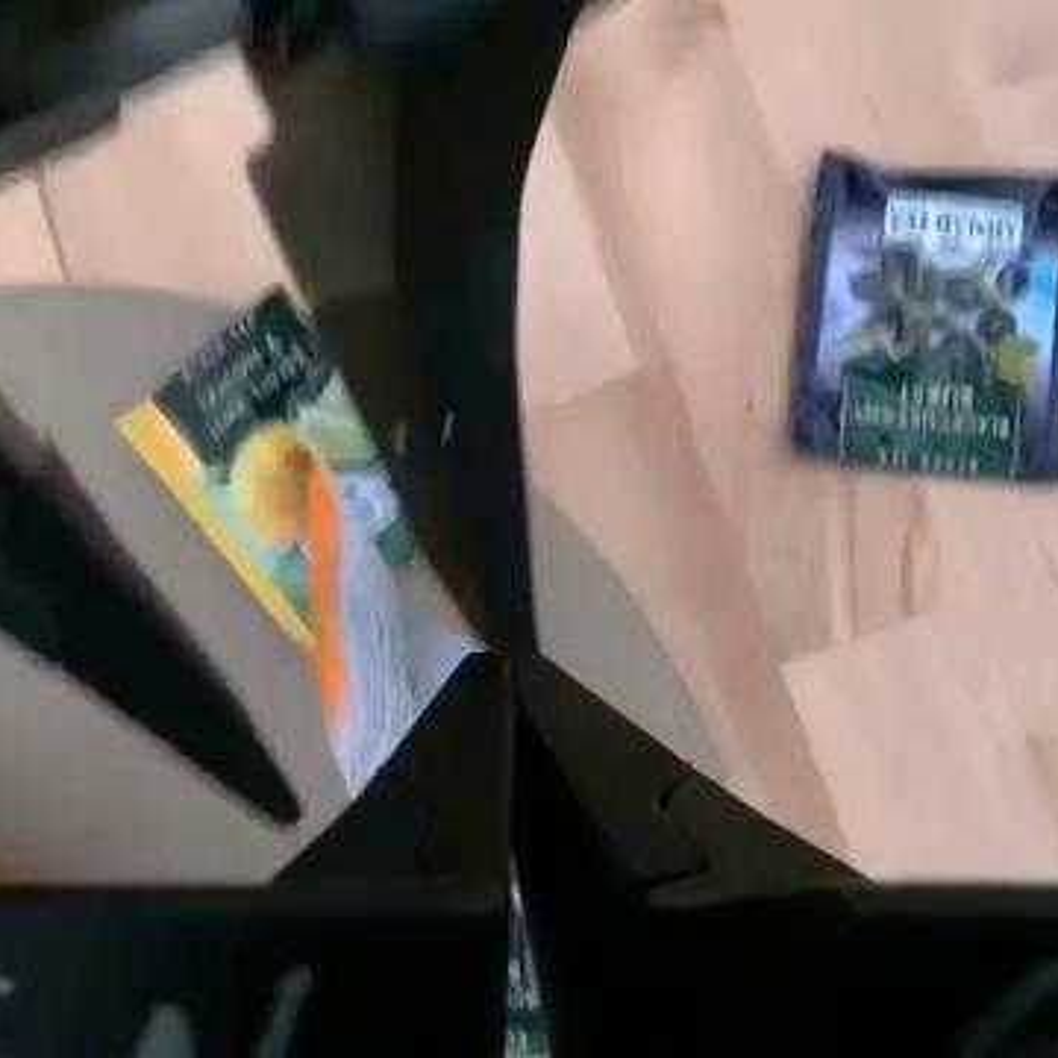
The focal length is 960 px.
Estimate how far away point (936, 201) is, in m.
0.226
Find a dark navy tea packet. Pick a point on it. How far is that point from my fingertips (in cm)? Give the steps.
Where the fingertips would meet: pixel (510, 703), depth ≈ 11.0 cm
Dark navy tea packet: pixel (947, 251), depth ≈ 22.5 cm
Ahead = object depth - fingertip depth = 22.5 - 11.0 = 11.5 cm
Right of the fingertips ≈ 11.5 cm
Down from the fingertips ≈ -8.7 cm
Straight-line distance = √(ahead² + right² + down²) = √(11.5² + 11.5² + (-8.7)²) = 18.4 cm
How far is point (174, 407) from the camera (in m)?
0.239
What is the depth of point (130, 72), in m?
0.092
